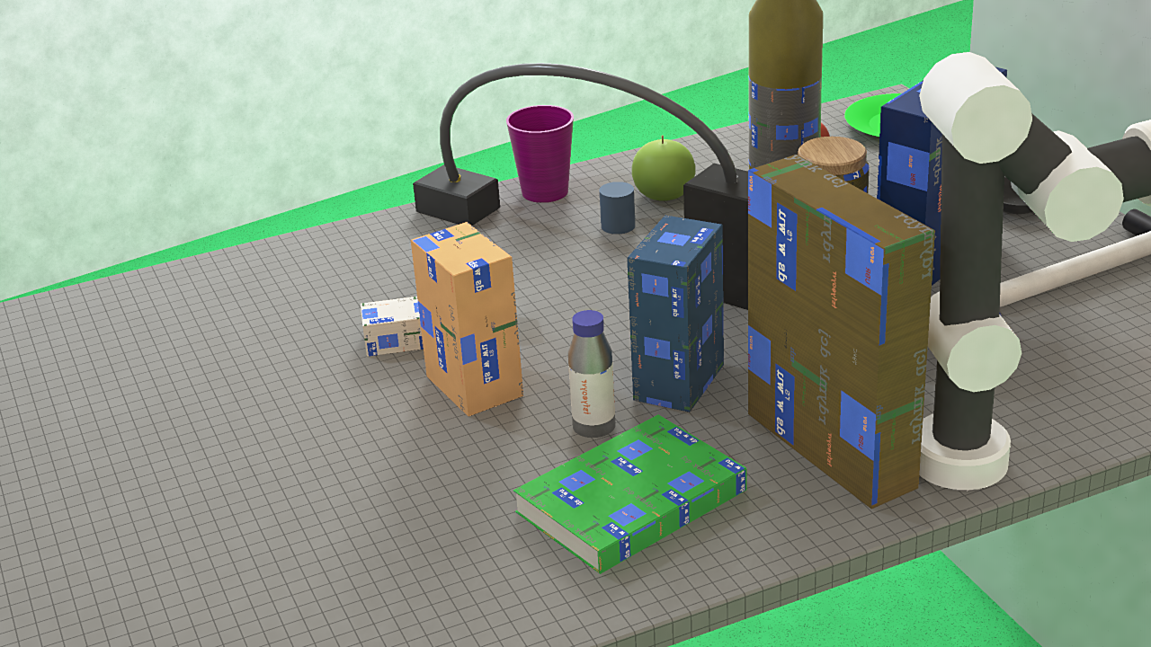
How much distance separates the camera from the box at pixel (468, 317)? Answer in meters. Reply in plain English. The box at pixel (468, 317) sits about 1.62m away.
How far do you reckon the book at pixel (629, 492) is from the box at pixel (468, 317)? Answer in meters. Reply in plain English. My estimate is 0.25m.
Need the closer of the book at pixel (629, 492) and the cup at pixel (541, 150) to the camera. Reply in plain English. The book, it seems.
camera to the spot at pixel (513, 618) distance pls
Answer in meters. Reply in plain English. Close to 1.41m.
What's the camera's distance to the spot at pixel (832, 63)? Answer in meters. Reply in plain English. 4.74m.
